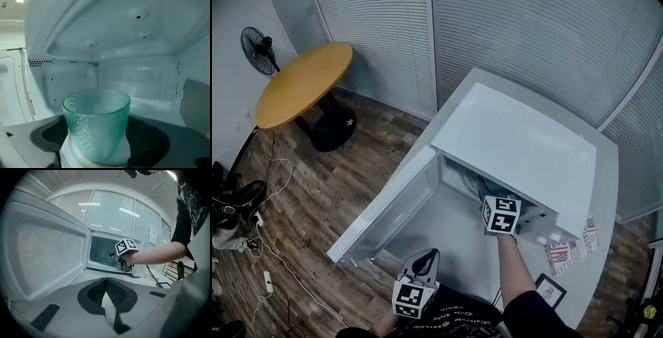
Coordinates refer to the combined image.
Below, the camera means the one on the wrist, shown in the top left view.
| lens-to-spot at pixel (56, 79) distance | 6.8 inches. |
| estimated depth of the spot at pixel (94, 78) | 12.1 inches. |
| the spot at pixel (42, 94) depth from viewpoint | 5.4 inches. |
| 3D dist the spot at pixel (48, 60) to the spot at pixel (49, 74) | 1.4 inches. |
| the spot at pixel (42, 94)–the spot at pixel (32, 67) distance | 2.8 inches. |
| farther target (the spot at pixel (32, 67), the spot at pixel (49, 74)) | The spot at pixel (49, 74). |
